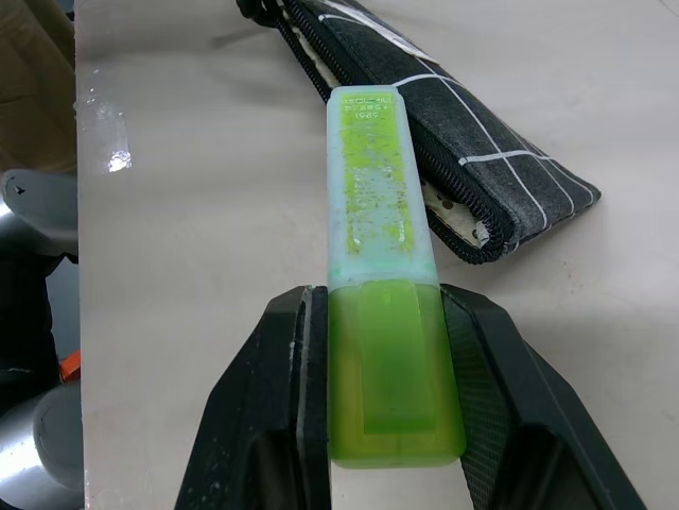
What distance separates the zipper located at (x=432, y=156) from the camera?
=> Around 150 millimeters
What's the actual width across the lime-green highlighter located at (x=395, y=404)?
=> Around 23 millimeters
